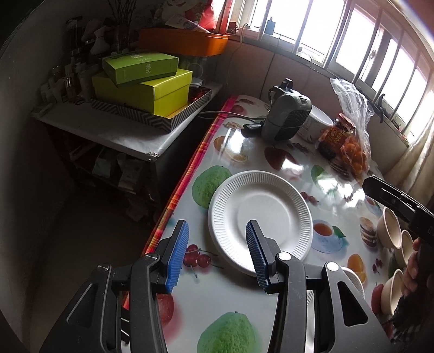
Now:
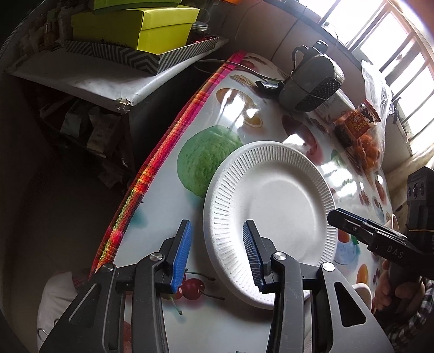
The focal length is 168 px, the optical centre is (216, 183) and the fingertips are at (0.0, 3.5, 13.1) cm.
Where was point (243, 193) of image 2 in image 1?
[233, 204]
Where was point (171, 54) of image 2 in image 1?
[178, 116]
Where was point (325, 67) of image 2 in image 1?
[289, 103]
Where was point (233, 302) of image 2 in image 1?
[230, 270]
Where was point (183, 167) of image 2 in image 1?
[195, 193]
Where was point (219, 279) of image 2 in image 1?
[221, 256]
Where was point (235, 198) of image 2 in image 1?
[227, 207]
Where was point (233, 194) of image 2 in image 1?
[225, 205]
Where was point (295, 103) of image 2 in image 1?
[273, 136]
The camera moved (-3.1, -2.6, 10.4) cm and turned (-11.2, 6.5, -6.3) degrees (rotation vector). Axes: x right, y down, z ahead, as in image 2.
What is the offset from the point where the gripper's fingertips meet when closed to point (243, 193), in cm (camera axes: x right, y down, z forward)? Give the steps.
Same point in image 1: (233, 204)
Lens distortion: small
Corrected for the turn = (233, 204) rotated by (11.2, -6.5, 6.3) degrees = (213, 172)
Parallax in x = 213 - 243 = -30 px
Pixels from centre = 213 - 216 = -3 px
Depth = (focal length * move right - pixels from centre * move ahead) / parallax = (168 * (-3.1) - (-3) * 10.4) / (-30) = (-520.8 - (-31.2)) / (-30) = -489.6 / (-30) = 16.3 cm
Right of the camera = (x - centre x) * depth / focal length = (243 - 216) * 16.3 / 168 = 2.6 cm
Down from the camera = (y - centre y) * depth / focal length = (193 - 183) * 16.3 / 168 = 1.0 cm
From the fingertips = (right, down, depth) - fingertips = (2.6, 1.0, 16.3) - (0.0, 3.5, 13.1) = (2.6, -2.5, 3.2) cm
Would the fingertips close on that exact spot? no
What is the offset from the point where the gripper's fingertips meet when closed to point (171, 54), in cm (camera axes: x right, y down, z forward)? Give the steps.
Same point in image 1: (178, 116)
Lens distortion: too large to triangulate
Depth ≈ 19.6 cm
Right of the camera ≈ -7.0 cm
Down from the camera ≈ -19.8 cm
From the fingertips = (right, down, depth) - fingertips = (-7.0, -19.8, 19.6) - (0.0, 3.5, 13.1) = (-7.0, -23.3, 6.5) cm
Would the fingertips close on that exact spot? no
